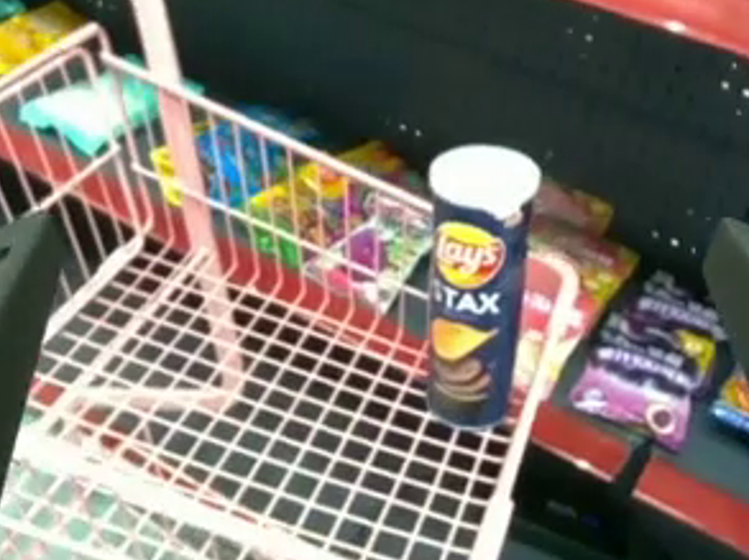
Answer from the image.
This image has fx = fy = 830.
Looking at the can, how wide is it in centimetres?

6.2 cm

